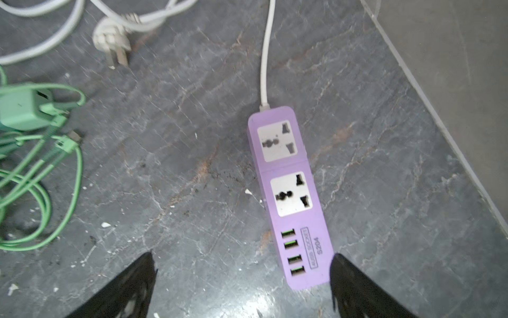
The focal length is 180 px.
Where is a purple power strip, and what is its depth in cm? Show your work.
Pixel: (305, 256)
Opposite edges: (265, 205), (316, 190)
Size in the image = sqrt((316 - 265)^2 + (205 - 190)^2) = 53 px
Actual size: about 5.0 cm
Depth = focal length * actual size / size in the image = 180 * 5.0 / 53 = 17.0 cm
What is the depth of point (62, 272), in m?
0.191
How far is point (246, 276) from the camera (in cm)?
18.9
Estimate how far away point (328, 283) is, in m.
0.187
